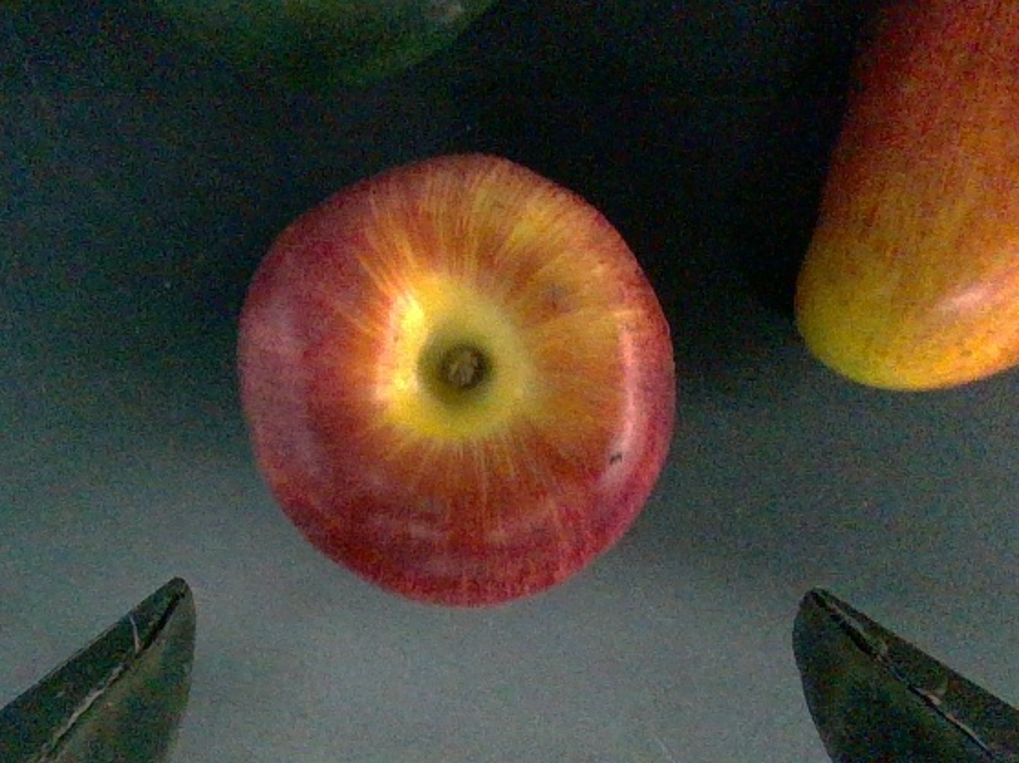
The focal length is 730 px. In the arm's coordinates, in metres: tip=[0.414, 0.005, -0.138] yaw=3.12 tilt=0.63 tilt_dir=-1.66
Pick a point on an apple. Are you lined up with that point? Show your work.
Apple: at (456, 355)
Going straight down, the gripper lands at: (480, 602)
Gap right in the image ~ -0.005 m
Gap up in the image ~ 0.038 m
Image right, in the arm's axes = (cos(yaw), sin(yaw)) = (cos(3.12), sin(3.12)) = (-1.000, 0.022)
Image up, in the arm's axes = (-sin(yaw), cos(yaw)) = (-0.022, -1.000)
Move = gap right * image right + gap up * image up = -0.005 * (-1.000, 0.022) + 0.038 * (-0.022, -1.000) = (0.004, -0.038) m
Target = tip + move = (0.414, 0.005) + (0.004, -0.038) = (0.418, -0.033) m
Distance to move = sqrt(0.004**2 + (-0.038)**2) = 0.038 m
Lined up (within 0.02 m)? 0.038 >= 0.02, so no
